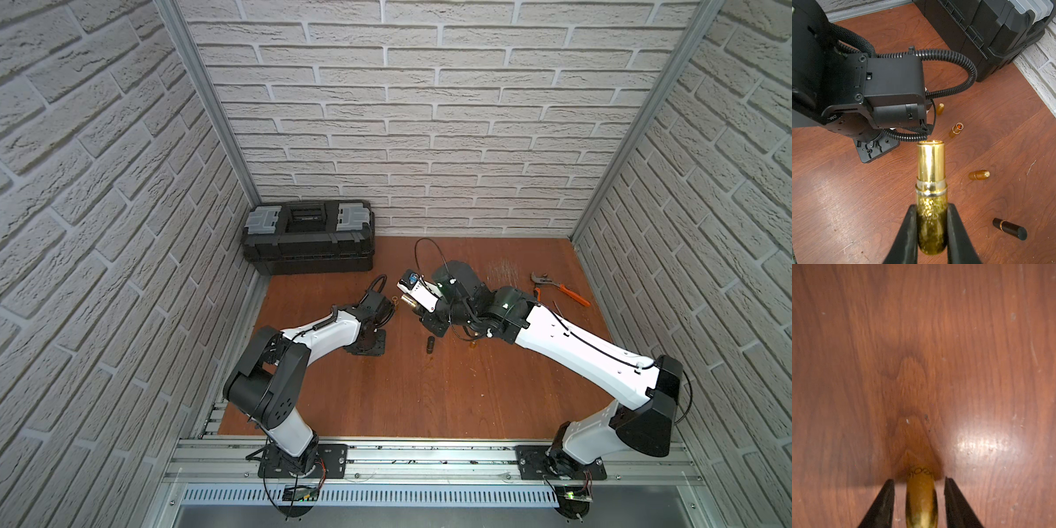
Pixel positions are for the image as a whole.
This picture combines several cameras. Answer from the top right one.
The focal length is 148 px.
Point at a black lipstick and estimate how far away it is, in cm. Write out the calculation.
Pixel: (1009, 228)
Edges: (993, 219), (1027, 236)
Apparent span = √((1027 - 993)² + (236 - 219)²) = 38 px
True span ≈ 7.4 cm
Depth = focal length · true span / apparent span = 148 · 7.4 / 38 = 28.8 cm
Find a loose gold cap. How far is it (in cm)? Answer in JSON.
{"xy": [979, 175], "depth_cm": 31.2}
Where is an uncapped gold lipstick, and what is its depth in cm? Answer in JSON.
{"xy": [956, 129], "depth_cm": 34.2}
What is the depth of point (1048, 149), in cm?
42.5
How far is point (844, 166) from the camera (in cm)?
31.8
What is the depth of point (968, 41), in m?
0.39
